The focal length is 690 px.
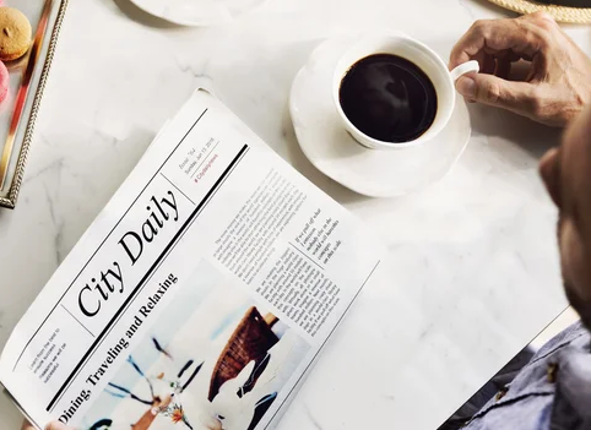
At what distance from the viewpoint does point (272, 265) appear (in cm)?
64

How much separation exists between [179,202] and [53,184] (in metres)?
0.13

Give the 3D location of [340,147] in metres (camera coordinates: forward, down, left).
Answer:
(0.67, -0.07, -0.04)

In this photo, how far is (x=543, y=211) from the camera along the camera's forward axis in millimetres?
705

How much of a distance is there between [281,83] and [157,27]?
0.14 m

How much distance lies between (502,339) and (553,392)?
13 cm

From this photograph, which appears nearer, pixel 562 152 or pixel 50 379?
pixel 562 152

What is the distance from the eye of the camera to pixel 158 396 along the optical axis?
1.98 feet

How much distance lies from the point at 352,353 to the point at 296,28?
0.33m

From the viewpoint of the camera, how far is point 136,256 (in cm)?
61

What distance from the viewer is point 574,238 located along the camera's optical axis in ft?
1.38

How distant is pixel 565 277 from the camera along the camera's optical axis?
0.43 metres

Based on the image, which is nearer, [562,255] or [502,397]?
[562,255]

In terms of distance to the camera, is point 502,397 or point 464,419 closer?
point 502,397

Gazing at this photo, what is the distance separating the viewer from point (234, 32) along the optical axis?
70cm

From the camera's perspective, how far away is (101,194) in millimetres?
651

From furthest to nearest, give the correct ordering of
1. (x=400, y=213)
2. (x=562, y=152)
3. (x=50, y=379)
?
(x=400, y=213) > (x=50, y=379) > (x=562, y=152)

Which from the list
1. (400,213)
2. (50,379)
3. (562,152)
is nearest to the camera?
(562,152)

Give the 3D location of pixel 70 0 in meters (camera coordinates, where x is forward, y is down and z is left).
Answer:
(0.68, -0.22, 0.23)

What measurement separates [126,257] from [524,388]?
36 centimetres

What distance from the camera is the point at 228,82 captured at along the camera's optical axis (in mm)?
691

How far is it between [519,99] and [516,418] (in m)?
0.30

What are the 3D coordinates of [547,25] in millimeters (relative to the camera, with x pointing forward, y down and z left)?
(705, -193, -255)
